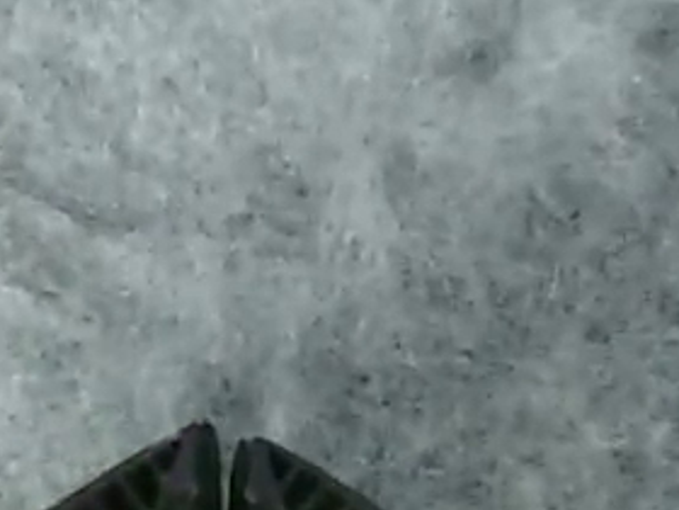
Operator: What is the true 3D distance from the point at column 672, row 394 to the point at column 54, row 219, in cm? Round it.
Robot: 8
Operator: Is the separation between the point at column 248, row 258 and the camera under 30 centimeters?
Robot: Yes.
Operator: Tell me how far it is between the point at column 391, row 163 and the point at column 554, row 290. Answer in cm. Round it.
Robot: 3
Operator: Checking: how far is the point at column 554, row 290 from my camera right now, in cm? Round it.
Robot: 15
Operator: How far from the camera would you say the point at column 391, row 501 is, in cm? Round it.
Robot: 14
